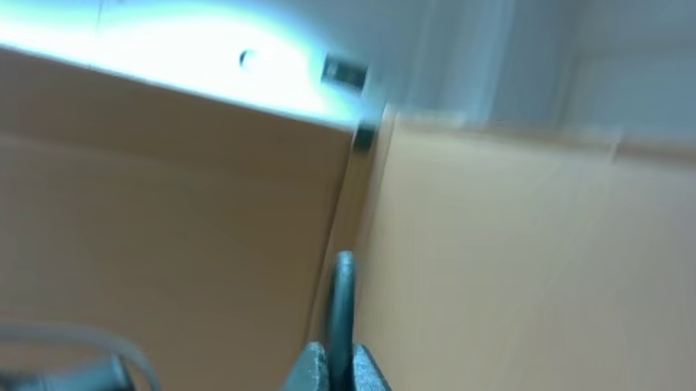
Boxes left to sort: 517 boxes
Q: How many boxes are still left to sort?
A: There are 517 boxes left to sort.
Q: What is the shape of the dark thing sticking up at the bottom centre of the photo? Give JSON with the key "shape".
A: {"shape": "long and thin with a rounded tip"}
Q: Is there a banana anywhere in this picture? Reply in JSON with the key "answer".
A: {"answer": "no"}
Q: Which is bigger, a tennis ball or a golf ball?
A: A tennis ball
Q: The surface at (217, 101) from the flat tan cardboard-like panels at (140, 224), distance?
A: About 0.26 m.
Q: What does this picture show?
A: It is a blurry close view of two tan, cardboard-like panels meeting at a corner, with a dark upright rod in front and a bright light on the pale surface behind.
